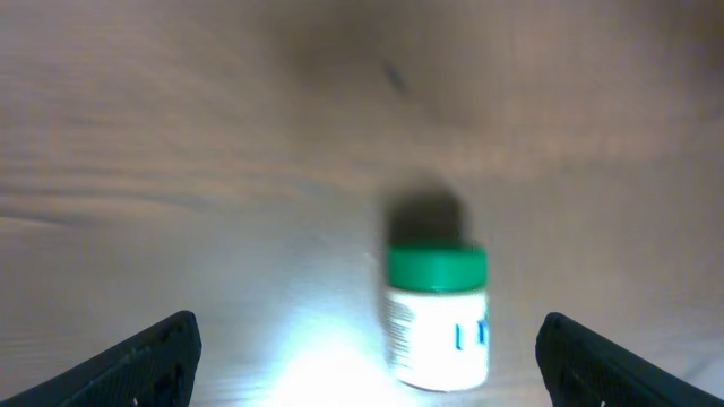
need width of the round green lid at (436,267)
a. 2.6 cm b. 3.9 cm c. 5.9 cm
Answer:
a
